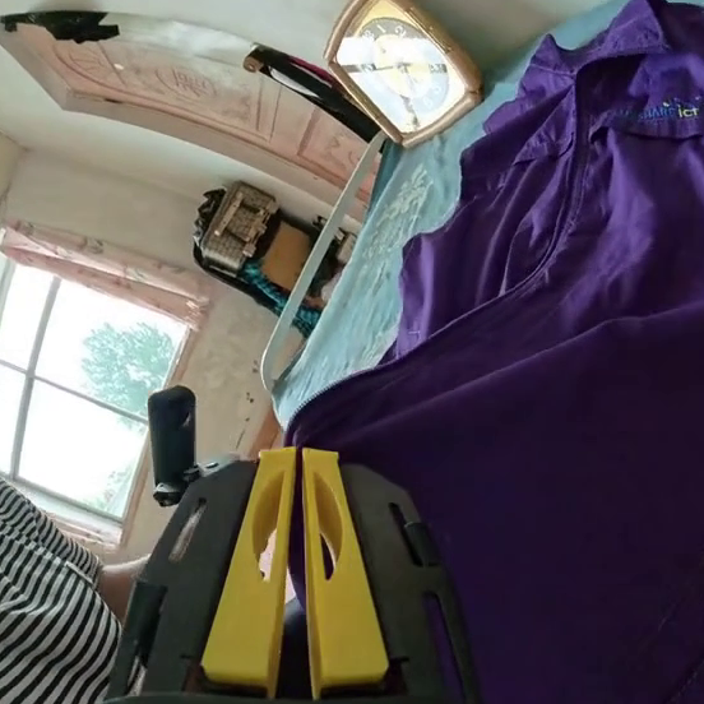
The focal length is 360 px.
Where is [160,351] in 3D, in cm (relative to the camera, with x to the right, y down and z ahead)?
(-199.4, -9.5, 348.8)

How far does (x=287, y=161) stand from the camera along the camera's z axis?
2.283 m

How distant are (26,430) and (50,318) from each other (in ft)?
4.722

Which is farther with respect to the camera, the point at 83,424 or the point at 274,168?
the point at 83,424

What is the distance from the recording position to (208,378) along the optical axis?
351.4 cm

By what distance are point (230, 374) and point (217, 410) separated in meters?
0.407

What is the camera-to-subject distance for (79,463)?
10.986 feet

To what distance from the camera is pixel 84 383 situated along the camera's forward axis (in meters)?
3.328

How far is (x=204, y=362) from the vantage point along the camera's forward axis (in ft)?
11.439

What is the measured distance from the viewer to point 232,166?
92.95 inches

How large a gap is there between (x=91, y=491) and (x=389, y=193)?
14.717 feet

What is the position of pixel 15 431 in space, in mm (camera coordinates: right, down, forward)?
(-4082, 662, 3110)

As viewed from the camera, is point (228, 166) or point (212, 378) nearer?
point (228, 166)

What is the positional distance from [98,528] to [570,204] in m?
4.918

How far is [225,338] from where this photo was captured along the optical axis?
351.4 cm

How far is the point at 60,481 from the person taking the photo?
10.757 feet

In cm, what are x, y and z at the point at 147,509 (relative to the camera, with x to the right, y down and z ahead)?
(-234.5, 169.3, 337.7)

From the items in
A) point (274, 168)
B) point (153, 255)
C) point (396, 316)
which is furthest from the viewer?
point (153, 255)

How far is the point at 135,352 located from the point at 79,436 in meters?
1.273

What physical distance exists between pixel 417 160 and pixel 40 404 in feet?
14.669

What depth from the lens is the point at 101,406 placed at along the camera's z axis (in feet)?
11.135

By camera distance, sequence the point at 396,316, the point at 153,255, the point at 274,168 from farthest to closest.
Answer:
1. the point at 153,255
2. the point at 274,168
3. the point at 396,316

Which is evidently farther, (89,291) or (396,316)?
(89,291)
